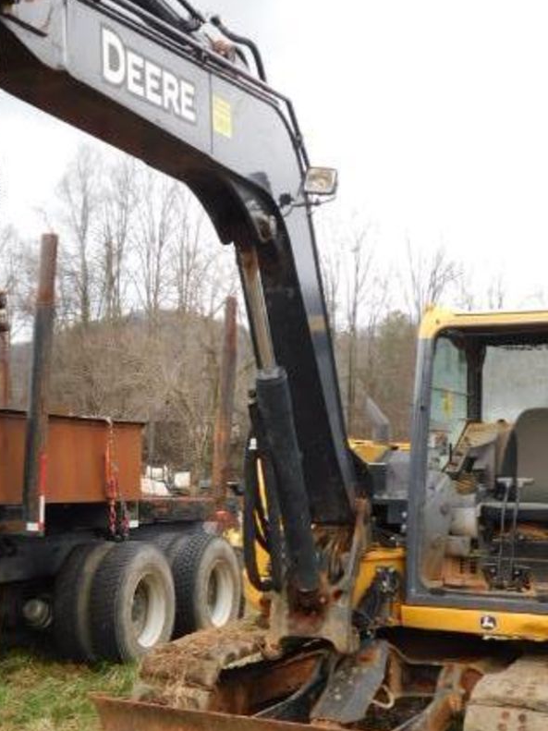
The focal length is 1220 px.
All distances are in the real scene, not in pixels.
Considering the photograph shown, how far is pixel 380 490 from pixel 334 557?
746mm

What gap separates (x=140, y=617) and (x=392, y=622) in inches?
114

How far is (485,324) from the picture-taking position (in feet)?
22.7

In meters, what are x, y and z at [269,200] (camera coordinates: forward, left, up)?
(5.33, 0.03, 0.70)

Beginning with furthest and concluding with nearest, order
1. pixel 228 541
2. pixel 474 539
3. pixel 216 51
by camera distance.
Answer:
1. pixel 228 541
2. pixel 474 539
3. pixel 216 51

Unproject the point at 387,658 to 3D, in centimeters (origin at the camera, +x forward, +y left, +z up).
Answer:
(614, -57, -147)

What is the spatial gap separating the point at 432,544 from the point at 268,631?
1029 mm

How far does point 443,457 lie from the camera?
700cm

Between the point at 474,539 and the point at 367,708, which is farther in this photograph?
the point at 474,539

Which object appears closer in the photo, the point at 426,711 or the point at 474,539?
the point at 426,711

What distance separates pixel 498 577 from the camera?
670 centimetres

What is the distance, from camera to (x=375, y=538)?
21.2 ft

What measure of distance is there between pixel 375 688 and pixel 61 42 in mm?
3563

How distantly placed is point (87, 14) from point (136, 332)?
1002 inches

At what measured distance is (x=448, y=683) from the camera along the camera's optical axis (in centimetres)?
600

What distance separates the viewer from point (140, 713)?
5.52m

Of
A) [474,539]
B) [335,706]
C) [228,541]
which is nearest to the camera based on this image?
[335,706]

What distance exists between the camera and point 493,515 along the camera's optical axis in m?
7.26

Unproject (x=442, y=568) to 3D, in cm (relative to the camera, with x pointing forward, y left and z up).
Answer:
(659, -89, -109)

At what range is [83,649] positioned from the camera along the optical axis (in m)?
8.23

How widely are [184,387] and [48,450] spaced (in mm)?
17303

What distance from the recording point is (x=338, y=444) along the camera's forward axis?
5980mm

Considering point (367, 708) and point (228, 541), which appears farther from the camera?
point (228, 541)
